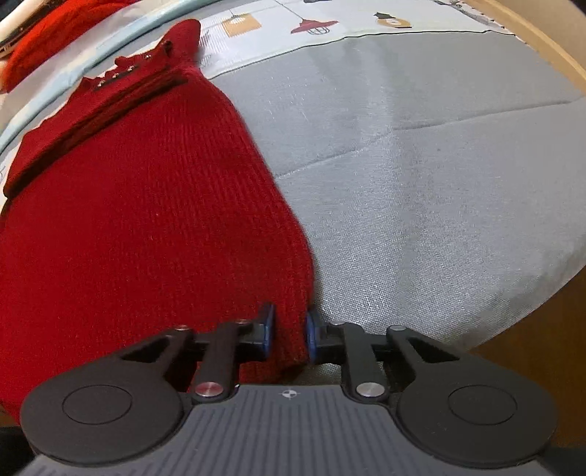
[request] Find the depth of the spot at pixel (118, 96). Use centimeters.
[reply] ~26.6 cm
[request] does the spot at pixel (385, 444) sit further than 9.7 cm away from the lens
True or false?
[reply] false
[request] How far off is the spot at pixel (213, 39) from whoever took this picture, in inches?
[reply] ~14.1 in
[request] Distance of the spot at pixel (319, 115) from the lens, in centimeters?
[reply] ~24.3 cm
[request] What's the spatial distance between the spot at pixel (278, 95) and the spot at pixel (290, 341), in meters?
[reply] ~0.246 m
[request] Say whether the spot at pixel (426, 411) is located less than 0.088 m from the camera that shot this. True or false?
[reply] true
